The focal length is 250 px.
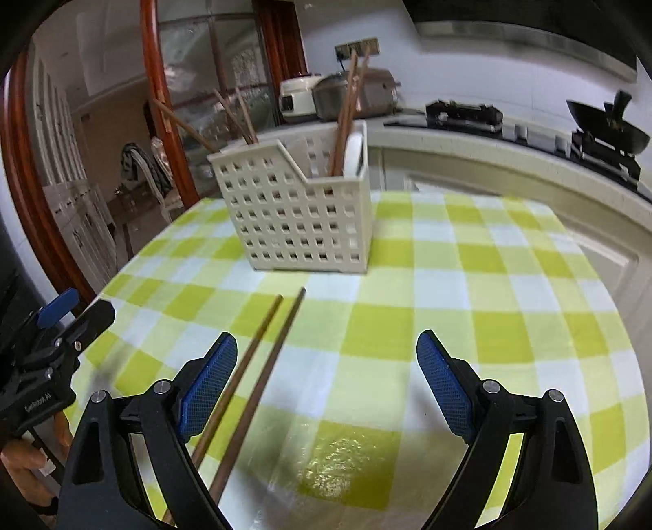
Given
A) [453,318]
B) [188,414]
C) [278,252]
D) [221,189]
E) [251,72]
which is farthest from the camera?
[251,72]

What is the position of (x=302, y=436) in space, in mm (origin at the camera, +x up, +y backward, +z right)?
(-115, -145, -17)

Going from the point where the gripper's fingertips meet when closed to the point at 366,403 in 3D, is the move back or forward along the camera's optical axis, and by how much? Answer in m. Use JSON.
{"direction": "forward", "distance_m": 0.030}

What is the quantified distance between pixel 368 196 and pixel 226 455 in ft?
0.890

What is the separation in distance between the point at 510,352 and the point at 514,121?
949 millimetres

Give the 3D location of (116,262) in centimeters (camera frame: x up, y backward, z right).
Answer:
(8.4, -216.5, -246.6)

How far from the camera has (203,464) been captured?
0.412 ft

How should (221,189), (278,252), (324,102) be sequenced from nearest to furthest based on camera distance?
(221,189)
(278,252)
(324,102)

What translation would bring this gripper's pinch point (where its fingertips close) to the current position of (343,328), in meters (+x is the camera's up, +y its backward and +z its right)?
(-0.015, -0.088, 0.013)

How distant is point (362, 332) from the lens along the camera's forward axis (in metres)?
0.211

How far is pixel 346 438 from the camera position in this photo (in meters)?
0.141

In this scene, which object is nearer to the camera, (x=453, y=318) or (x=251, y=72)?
(x=453, y=318)

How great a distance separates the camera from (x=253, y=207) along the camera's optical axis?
242mm

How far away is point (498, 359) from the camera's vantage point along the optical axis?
0.527 ft

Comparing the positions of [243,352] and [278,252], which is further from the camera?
[278,252]

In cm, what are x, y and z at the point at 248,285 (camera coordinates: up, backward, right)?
(-1.8, -28.4, -9.2)

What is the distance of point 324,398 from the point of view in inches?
6.58

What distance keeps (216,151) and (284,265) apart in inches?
5.78

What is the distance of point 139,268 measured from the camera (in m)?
0.370

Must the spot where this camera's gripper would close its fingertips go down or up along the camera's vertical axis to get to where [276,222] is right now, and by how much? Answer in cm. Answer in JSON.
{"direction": "up", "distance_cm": 8.4}

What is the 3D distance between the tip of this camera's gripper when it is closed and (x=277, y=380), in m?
0.085

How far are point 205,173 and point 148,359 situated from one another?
3.786 feet

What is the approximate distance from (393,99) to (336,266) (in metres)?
0.888

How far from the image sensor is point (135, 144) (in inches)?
58.67

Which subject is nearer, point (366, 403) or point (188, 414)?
point (188, 414)

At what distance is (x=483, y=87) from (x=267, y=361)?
43.87 inches

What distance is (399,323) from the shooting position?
0.693 ft
